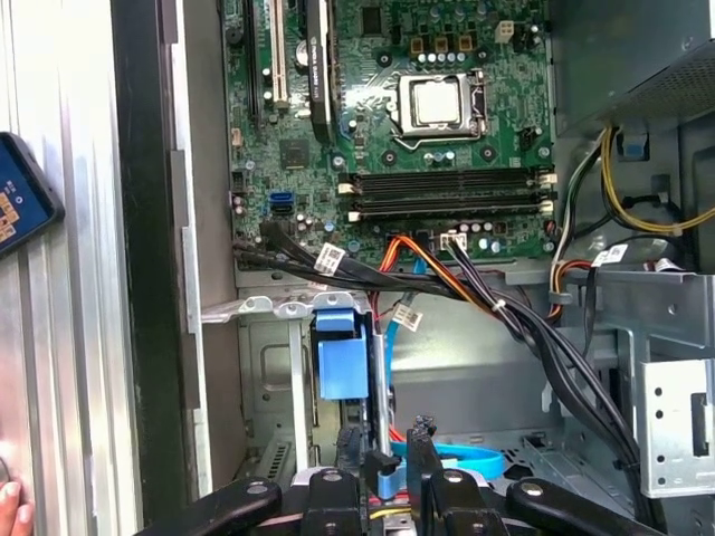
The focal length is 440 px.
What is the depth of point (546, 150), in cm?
33.8
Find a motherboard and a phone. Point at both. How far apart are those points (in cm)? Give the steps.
Motherboard: pixel (388, 117), depth ≈ 33.7 cm
Phone: pixel (30, 207), depth ≈ 33.4 cm
Offset across the image ≈ 28.2 cm
Depth offset = 33.7 − 33.4 = 0.3 cm
Straight-line distance = √(offset across the image² + depth offset²) = √(28.2² + 0.3²) = 28.2 cm
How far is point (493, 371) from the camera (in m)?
0.359
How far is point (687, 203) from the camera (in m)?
0.349
